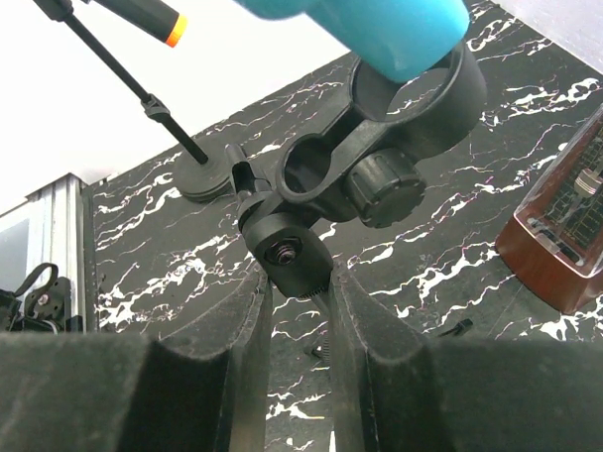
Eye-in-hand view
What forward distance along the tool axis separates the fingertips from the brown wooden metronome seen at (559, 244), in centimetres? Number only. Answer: 10.9
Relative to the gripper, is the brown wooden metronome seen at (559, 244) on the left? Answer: no
